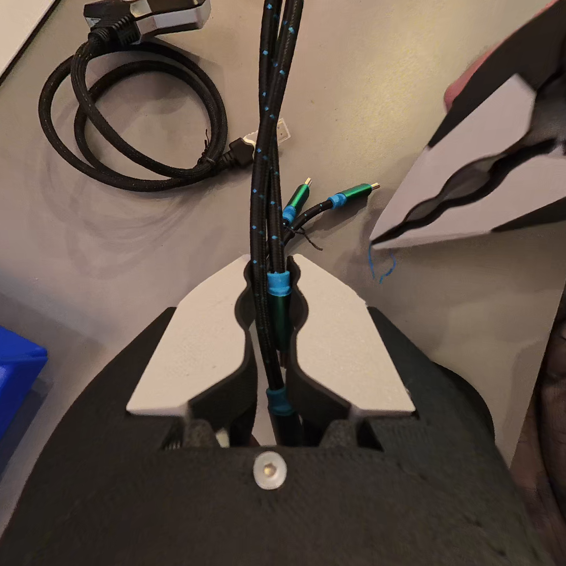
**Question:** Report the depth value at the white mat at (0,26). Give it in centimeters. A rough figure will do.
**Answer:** About 22 cm.

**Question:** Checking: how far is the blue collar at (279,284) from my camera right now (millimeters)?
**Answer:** About 112 mm.

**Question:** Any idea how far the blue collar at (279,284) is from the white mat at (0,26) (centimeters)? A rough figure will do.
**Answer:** About 34 cm.

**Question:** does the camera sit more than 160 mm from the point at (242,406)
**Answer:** No.

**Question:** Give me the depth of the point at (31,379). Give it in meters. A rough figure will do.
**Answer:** About 0.17 m.

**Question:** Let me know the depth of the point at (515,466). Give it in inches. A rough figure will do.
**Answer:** About 9 in.

